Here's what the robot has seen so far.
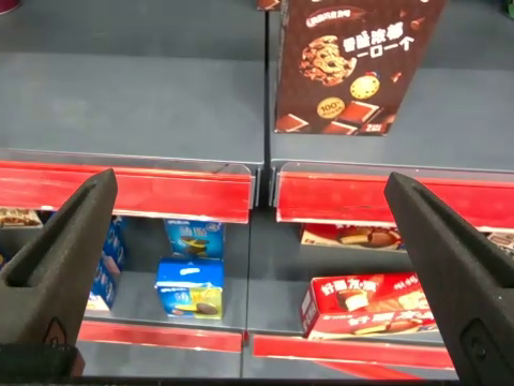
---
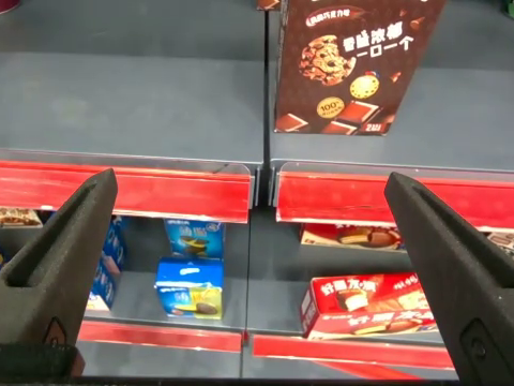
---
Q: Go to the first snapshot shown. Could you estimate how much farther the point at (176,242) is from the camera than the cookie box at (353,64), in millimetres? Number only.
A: 387
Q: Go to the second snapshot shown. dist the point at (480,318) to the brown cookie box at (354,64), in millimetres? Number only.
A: 209
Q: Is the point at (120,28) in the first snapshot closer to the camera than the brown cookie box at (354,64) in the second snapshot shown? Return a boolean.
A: false
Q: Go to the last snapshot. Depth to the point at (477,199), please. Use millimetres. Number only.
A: 291
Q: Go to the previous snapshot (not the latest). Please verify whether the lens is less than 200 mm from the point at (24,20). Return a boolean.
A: false
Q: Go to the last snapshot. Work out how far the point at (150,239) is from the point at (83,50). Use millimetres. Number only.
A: 425
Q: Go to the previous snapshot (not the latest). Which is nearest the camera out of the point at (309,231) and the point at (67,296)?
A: point at (67,296)
